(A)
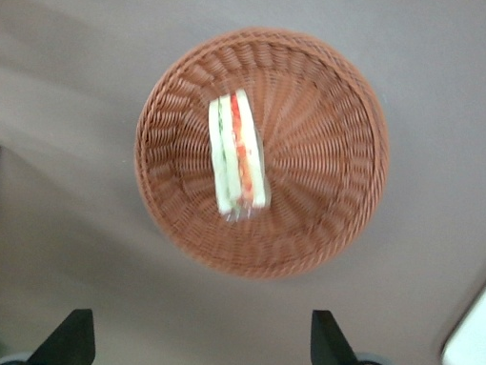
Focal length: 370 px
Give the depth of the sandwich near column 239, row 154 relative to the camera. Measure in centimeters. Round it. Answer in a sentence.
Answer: The depth of the sandwich near column 239, row 154 is 39 centimetres.
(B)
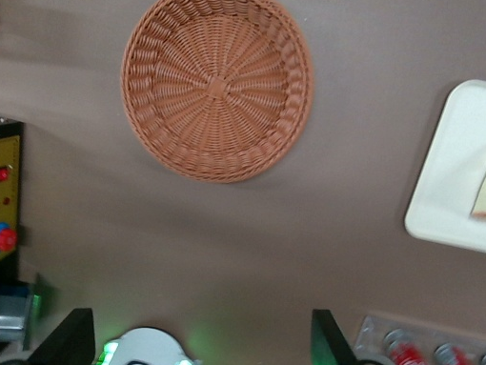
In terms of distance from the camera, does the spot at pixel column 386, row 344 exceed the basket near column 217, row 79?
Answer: yes
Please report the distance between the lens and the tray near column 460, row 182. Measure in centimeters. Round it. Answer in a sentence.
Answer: In this image, the depth of the tray near column 460, row 182 is roughly 63 centimetres.
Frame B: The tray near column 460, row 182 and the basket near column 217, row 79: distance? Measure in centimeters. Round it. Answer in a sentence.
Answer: From the tray near column 460, row 182 to the basket near column 217, row 79 it is 44 centimetres.
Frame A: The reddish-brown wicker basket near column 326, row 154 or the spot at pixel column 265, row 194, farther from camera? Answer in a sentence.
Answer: Comparing how far the reddish-brown wicker basket near column 326, row 154 and the spot at pixel column 265, row 194 are from the camera, the farther is the reddish-brown wicker basket near column 326, row 154.
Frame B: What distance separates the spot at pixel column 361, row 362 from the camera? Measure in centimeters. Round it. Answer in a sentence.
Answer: Seen from the camera, the spot at pixel column 361, row 362 lies at a depth of 11 centimetres.
